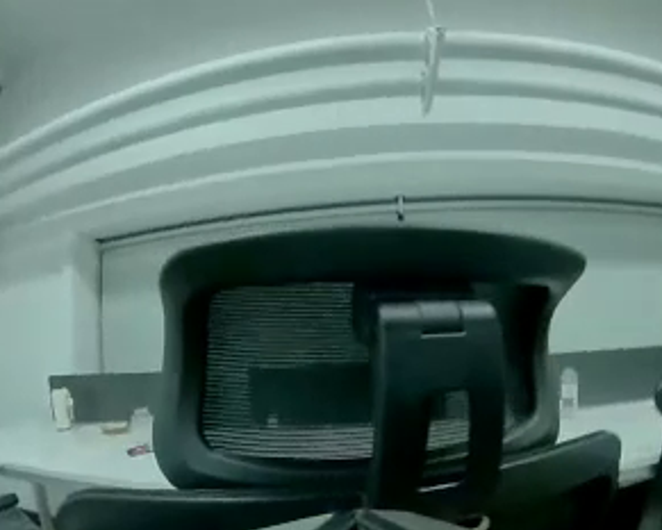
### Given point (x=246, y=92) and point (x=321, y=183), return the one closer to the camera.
Point (x=246, y=92).

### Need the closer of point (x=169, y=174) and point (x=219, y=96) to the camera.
Point (x=219, y=96).

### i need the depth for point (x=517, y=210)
1.57m.

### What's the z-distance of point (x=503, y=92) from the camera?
1.17m.

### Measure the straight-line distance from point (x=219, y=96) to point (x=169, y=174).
0.52m.

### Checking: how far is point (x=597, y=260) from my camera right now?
1.46m.

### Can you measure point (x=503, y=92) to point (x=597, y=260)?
0.94m.

